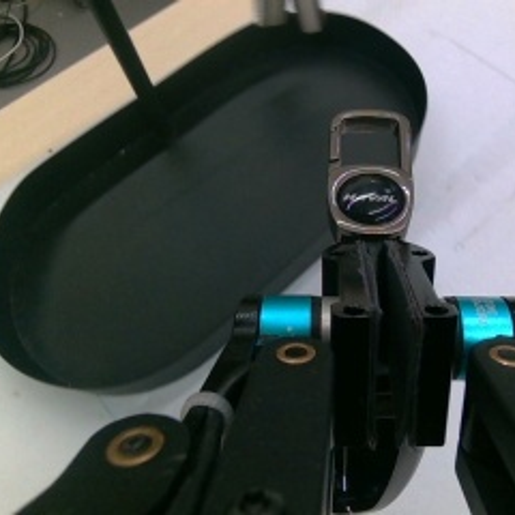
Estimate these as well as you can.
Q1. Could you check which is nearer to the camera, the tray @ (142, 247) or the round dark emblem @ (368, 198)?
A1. The round dark emblem

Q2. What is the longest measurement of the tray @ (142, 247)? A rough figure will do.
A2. 30 cm

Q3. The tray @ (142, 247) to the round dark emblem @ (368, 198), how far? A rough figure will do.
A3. 20 cm

